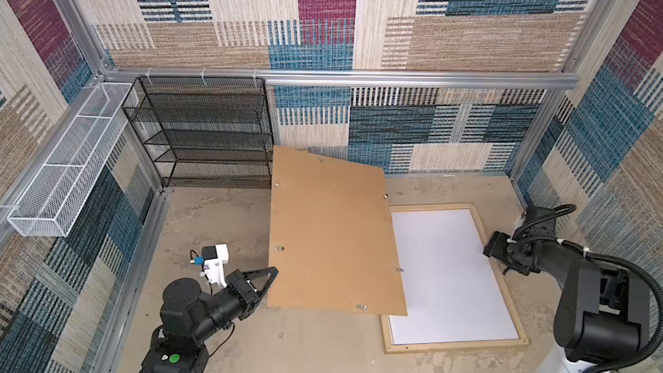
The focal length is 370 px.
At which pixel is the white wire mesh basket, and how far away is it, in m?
(51, 201), 0.720 m
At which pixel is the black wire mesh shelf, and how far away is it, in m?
(182, 119), 1.083 m
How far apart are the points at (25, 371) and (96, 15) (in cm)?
77.2
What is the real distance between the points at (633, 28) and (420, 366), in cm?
85.7
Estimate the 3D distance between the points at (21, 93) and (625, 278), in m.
1.074
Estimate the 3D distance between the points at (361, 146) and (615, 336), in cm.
83.7
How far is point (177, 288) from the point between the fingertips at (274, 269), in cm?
20.5
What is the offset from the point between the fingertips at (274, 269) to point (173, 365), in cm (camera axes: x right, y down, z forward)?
-12.8, 11.7, -18.0
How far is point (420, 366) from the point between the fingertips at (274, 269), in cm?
41.5
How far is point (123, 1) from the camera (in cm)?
83.0
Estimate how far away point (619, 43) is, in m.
0.819
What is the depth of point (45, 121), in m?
0.774
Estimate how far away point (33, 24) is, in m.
0.743
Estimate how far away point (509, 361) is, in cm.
85.9
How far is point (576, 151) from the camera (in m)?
0.975
